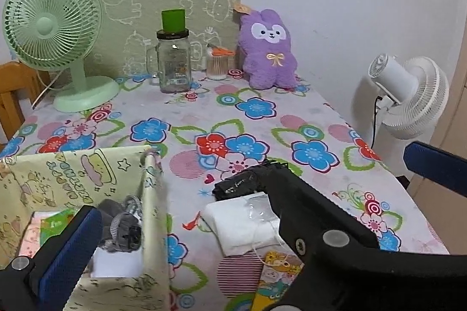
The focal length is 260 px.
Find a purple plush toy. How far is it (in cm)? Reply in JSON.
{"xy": [269, 52], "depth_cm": 59.4}
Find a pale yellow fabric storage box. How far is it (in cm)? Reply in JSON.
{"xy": [105, 291], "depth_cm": 14.1}
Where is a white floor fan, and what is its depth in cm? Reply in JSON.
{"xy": [407, 95], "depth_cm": 63.5}
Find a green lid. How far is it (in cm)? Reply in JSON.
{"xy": [173, 21], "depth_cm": 52.6}
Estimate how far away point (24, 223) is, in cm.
25.5
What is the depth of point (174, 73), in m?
0.570
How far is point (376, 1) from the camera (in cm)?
65.7
